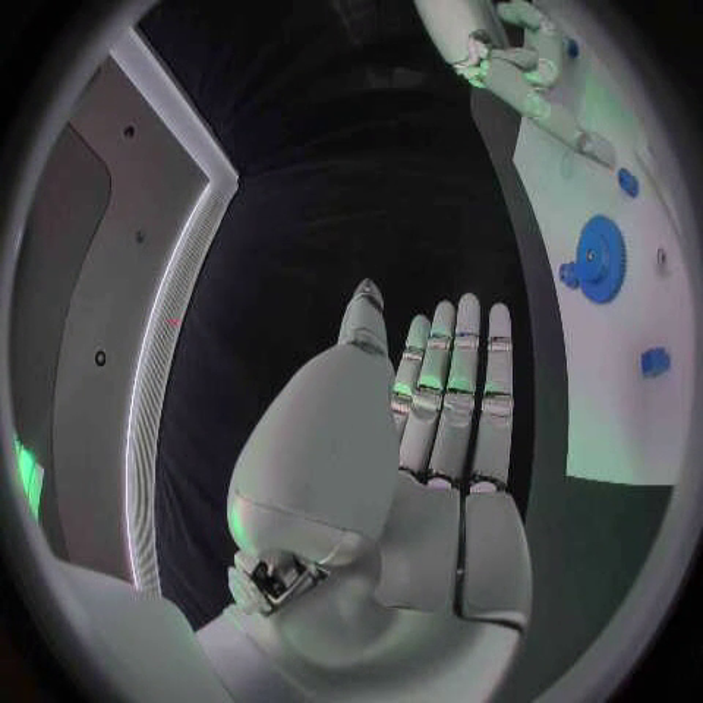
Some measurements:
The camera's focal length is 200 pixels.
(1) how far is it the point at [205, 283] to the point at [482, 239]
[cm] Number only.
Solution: 141.0
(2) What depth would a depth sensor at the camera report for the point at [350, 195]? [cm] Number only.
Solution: 80.8
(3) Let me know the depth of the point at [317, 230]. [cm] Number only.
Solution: 80.0
